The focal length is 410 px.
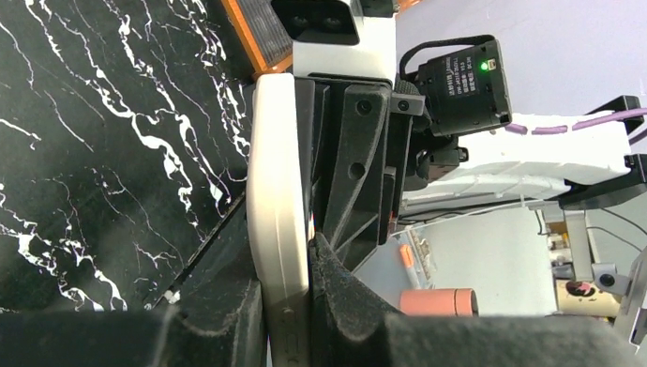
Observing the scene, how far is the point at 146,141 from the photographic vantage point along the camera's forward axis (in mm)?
351

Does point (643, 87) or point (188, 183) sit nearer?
point (188, 183)

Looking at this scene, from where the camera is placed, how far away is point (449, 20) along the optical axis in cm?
62.3

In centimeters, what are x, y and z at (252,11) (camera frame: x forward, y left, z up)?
(50.2, 8.9, 21.4)

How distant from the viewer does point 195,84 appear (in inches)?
16.43

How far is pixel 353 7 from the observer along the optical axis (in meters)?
0.199

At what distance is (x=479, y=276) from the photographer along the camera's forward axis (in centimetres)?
258.9

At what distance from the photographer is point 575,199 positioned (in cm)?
46.2

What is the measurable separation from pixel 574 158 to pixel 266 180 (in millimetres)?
395

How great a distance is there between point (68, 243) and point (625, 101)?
0.515 metres

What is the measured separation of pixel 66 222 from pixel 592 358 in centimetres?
32.0

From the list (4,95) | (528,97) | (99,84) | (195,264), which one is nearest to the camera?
(4,95)

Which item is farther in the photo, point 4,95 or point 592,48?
point 592,48

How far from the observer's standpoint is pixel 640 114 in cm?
42.1

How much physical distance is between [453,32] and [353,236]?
0.513 m

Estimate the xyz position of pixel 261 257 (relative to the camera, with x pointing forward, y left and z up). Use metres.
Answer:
(0.088, 0.014, -0.016)

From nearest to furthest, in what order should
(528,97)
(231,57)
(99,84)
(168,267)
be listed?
(99,84)
(168,267)
(231,57)
(528,97)

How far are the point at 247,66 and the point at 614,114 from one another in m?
0.397

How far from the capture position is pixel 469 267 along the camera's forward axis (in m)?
2.638

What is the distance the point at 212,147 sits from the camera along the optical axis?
0.423 meters

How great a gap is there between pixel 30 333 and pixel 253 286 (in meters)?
0.061

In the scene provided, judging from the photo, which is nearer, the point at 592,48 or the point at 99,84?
the point at 99,84

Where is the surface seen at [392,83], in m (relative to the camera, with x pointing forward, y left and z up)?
(0.225, -0.037, 0.055)
